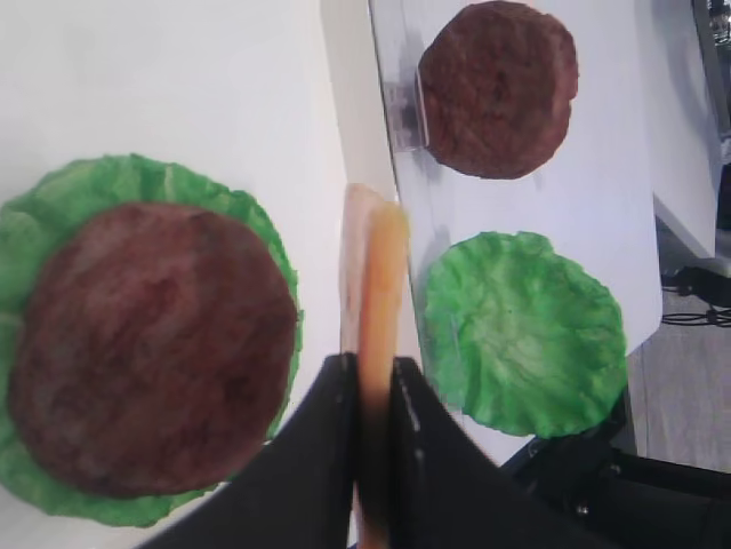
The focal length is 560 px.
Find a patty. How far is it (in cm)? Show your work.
Position in the image: (150, 344)
Opposite edges: (121, 497), (189, 206)
Size in pixels = √((189 - 121)² + (497 - 206)²) = 299 px
Real size ≈ 8.8 cm
Distance from the camera = focal length · real size / size in pixels = 560 · 8.8 / 299 = 16.5 cm
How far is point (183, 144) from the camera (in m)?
0.224
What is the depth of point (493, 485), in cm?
7.1
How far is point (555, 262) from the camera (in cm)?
28.9
